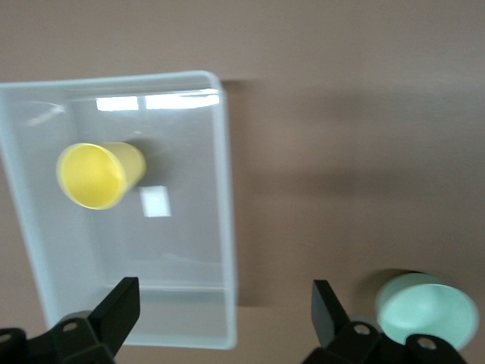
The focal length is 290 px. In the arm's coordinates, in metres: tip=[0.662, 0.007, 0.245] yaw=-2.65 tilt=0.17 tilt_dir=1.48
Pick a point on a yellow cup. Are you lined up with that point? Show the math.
Yellow cup: pixel (96, 174)
Spot straight below the gripper: (253, 189)
Error right in the image ≈ -0.205 m
Error up in the image ≈ 0.029 m
Image right, in the arm's axes = (cos(yaw), sin(yaw)) = (cos(-2.65), sin(-2.65)) = (-0.882, -0.472)
Image up, in the arm's axes = (-sin(yaw), cos(yaw)) = (0.472, -0.882)
Move = error right × image right + error up × image up = -0.205 × (-0.882, -0.472) + 0.029 × (0.472, -0.882) = (0.194, 0.071) m
Goal = tip + move = (0.662, 0.007) + (0.194, 0.071) = (0.856, 0.078) m
Length of the move = √(0.194² + 0.071²) = 0.207 m
Lined up (within 0.02 m)? 0.207 ≥ 0.02, so no
